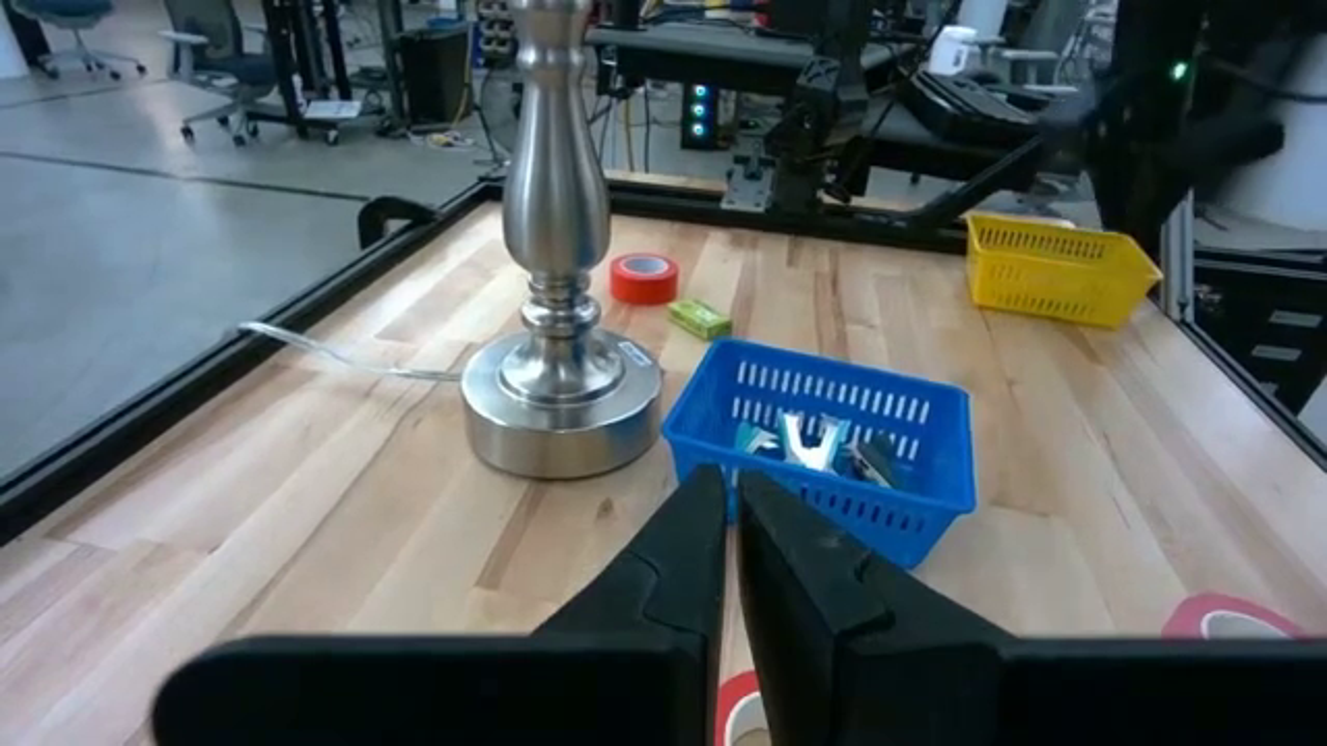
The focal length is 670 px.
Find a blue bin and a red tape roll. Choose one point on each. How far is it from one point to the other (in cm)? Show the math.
Blue bin: at (757, 382), depth ≈ 42.8 cm
Red tape roll: at (643, 272), depth ≈ 59.7 cm
Difference in the image plane ≈ 12.5 cm
Depth difference = 59.7 - 42.8 = 16.9 cm
Total distance = √(difference in the image plane² + depth difference²) = √(12.5² + 16.9²) = 21.0 cm
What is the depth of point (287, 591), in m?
0.314
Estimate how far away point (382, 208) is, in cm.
68.8
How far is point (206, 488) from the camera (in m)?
0.368
